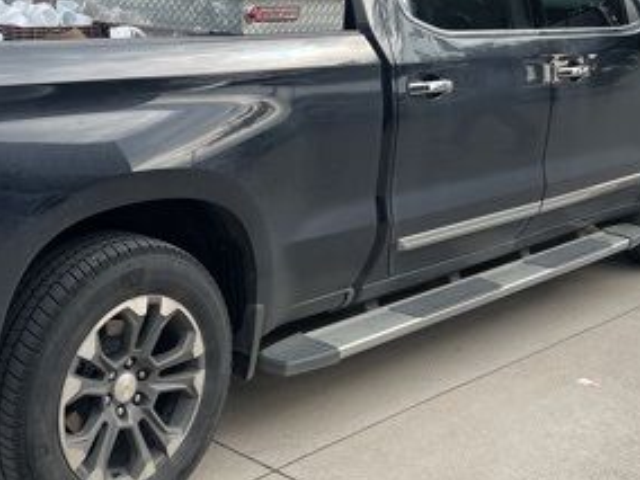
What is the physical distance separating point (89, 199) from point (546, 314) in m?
3.12

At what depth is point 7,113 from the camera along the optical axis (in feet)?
8.72

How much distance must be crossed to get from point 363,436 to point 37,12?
1.86m

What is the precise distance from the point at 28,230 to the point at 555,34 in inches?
107

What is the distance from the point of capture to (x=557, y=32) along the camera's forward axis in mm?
4719

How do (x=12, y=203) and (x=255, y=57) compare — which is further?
(x=255, y=57)

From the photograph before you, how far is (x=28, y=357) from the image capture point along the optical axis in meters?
2.80

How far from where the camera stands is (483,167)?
171 inches

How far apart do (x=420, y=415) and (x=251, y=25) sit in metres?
1.62

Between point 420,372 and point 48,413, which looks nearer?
point 48,413

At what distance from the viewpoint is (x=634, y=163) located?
5.47m

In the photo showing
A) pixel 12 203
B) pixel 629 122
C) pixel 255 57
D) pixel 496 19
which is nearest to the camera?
pixel 12 203

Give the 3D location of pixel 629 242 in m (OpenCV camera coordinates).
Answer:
(1.46, 0.01, 5.53)

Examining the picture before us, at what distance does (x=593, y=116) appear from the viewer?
5017 mm

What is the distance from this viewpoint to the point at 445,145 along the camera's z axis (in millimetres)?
4108

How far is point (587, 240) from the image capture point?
535cm

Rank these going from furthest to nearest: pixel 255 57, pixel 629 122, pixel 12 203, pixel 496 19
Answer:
pixel 629 122
pixel 496 19
pixel 255 57
pixel 12 203

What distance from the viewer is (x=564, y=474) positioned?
383 centimetres

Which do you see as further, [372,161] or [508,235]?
[508,235]

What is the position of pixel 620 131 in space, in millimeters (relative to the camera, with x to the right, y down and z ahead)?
(1356, -498, 5276)

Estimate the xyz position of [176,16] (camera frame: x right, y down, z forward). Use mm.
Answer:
(-477, -747, 3663)

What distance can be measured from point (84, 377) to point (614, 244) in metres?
3.10

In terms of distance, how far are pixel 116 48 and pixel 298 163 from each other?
2.55ft
